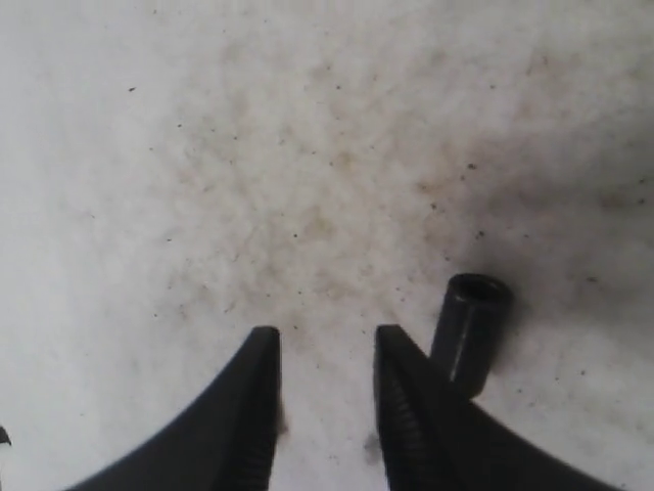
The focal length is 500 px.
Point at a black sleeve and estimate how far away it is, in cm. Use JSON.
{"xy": [470, 327], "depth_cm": 14.2}
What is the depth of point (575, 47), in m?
0.118
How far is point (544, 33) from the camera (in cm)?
12.1
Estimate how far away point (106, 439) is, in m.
0.374
